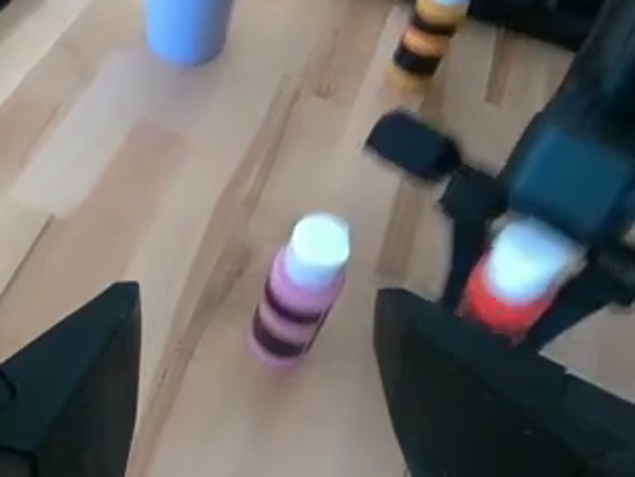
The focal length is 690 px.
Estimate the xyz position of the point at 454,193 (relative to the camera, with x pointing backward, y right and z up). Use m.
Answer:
(-0.349, 0.064, 0.023)

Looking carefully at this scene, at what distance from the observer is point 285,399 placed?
36.0 cm

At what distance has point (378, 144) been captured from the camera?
351 millimetres

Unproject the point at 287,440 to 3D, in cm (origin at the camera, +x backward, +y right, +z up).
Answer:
(-34.8, -1.7, -10.0)

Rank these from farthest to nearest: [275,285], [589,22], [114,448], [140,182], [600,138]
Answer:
1. [589,22]
2. [140,182]
3. [275,285]
4. [600,138]
5. [114,448]

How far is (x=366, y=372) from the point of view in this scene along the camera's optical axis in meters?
0.381

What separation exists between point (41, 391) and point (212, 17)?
0.421m

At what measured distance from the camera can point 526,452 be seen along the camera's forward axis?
0.072 meters

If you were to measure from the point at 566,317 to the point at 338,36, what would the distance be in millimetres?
293

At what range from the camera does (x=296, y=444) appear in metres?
0.348

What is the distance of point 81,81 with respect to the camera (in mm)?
448

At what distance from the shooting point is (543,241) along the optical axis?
11.58 inches

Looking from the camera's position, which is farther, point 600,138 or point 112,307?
point 600,138

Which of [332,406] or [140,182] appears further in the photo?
[140,182]

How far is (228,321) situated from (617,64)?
22.2 centimetres

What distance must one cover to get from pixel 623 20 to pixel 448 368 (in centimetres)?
29.0

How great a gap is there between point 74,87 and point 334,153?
183 millimetres

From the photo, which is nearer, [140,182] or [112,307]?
[112,307]

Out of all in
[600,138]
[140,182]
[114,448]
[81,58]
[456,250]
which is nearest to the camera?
[114,448]

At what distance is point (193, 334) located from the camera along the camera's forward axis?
1.201 ft

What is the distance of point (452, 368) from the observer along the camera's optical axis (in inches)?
3.35

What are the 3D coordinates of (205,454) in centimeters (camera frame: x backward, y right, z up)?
(-33.3, -5.5, -10.4)
